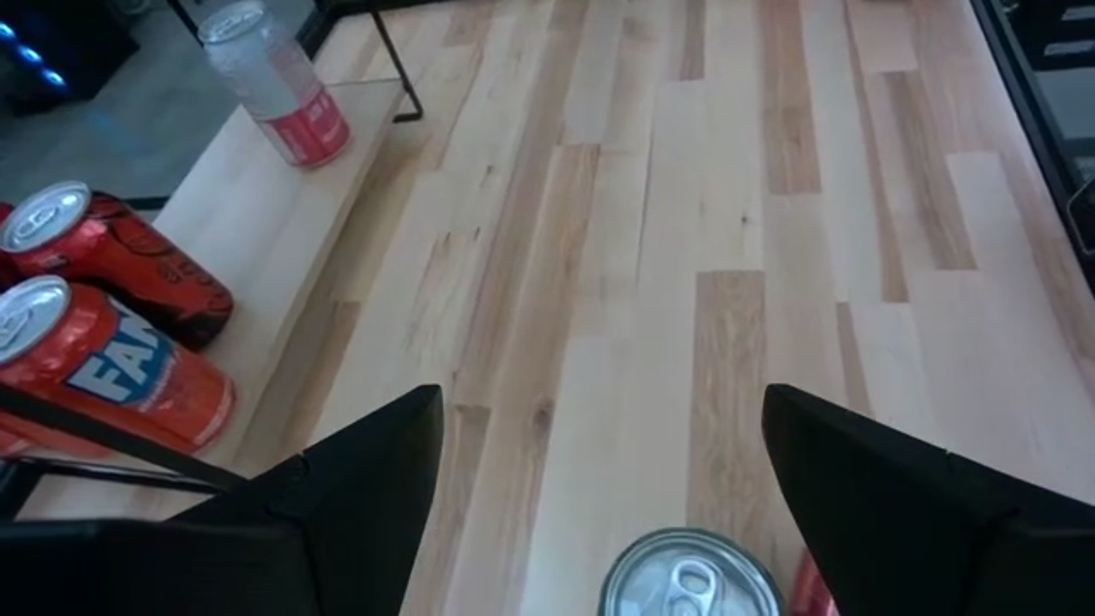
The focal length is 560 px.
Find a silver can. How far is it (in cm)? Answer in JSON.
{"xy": [681, 574], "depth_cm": 18.2}
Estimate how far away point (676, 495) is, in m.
0.31
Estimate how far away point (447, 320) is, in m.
0.41
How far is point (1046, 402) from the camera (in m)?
0.30
